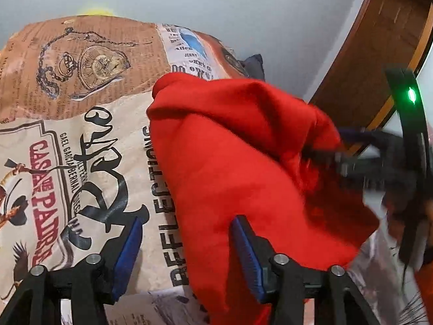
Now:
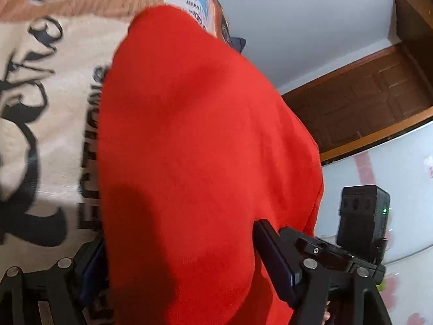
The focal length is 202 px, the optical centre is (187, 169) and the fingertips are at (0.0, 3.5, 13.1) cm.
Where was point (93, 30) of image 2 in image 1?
[130, 105]
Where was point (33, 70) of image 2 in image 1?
[102, 142]
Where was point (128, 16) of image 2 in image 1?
[149, 86]
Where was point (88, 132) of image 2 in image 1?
[150, 161]
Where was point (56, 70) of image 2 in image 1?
[118, 137]
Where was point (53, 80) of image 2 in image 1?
[119, 143]
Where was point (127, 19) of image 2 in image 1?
[149, 89]
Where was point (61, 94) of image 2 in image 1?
[127, 149]
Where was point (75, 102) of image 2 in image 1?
[137, 150]
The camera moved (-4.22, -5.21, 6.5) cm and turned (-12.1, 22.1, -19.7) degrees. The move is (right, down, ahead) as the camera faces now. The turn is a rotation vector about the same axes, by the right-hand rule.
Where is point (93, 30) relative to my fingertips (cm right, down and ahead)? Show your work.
Same point in image 1: (130, 105)
Lens distortion: too large to triangulate
Estimated depth ~ 17.1 cm
Right of the camera ~ -10.8 cm
Down from the camera ~ -16.0 cm
From the fingertips = (right, down, depth) - fingertips = (-10.8, -16.0, 17.1) - (0.0, 3.5, 13.1) = (-10.8, -19.5, 4.0) cm
Between the fingers? no
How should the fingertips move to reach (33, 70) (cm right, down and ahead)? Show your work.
Same point in image 1: (102, 142)
Lens distortion: too large to triangulate
Estimated depth ~ 13.4 cm
Right of the camera ~ -15.0 cm
Down from the camera ~ -9.6 cm
From the fingertips = (right, down, depth) - fingertips = (-15.0, -9.6, 13.4) - (0.0, 3.5, 13.1) = (-15.0, -13.1, 0.3) cm
Between the fingers? no
